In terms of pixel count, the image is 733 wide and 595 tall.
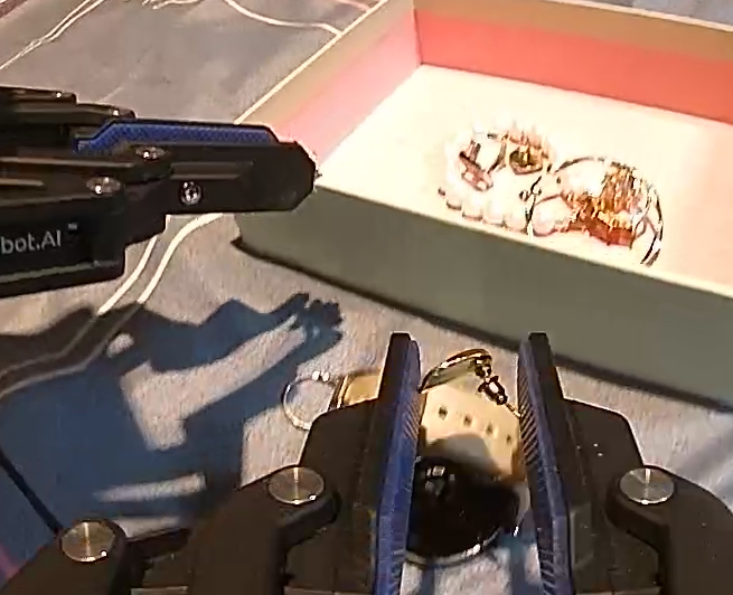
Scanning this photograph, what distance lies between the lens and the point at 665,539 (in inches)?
2.86

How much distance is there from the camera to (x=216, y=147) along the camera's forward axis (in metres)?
0.17

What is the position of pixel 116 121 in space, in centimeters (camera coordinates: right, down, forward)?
(-6.9, -4.5, 17.4)

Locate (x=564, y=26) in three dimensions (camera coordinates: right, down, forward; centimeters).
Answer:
(8.8, -12.1, 28.3)

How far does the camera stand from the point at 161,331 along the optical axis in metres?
0.25

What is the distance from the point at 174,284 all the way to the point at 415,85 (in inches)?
6.24

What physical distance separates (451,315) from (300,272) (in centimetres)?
6.4

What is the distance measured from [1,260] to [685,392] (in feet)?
0.60

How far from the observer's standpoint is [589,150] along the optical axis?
0.28m

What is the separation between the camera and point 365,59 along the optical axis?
0.30 metres

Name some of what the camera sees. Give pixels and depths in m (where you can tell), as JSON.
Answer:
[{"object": "key ring", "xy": [310, 400]}, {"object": "pale charm", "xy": [467, 423], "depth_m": 0.156}]

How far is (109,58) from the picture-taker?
42.5 cm

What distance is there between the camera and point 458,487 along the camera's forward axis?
0.18 metres

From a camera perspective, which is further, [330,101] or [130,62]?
[130,62]

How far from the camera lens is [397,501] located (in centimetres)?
8.8

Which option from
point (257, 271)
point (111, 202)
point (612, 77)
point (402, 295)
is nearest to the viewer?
point (111, 202)

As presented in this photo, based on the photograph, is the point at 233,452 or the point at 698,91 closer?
the point at 233,452

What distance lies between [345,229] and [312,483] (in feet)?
0.48
